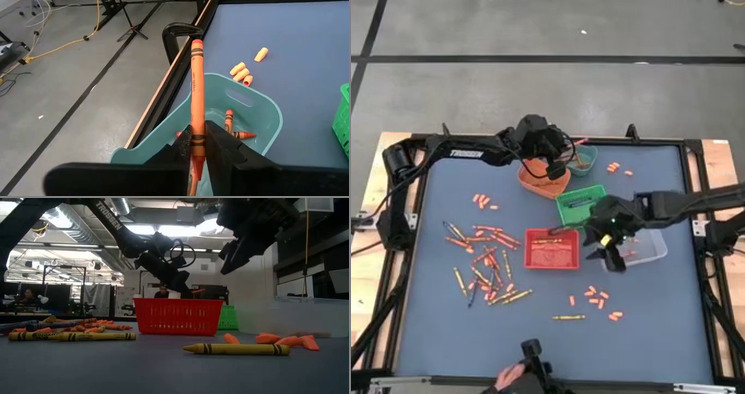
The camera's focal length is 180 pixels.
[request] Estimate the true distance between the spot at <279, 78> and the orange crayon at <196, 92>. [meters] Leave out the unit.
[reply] 0.20
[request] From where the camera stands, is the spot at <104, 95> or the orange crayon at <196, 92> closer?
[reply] orange crayon at <196, 92>
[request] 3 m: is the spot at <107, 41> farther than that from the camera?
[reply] no
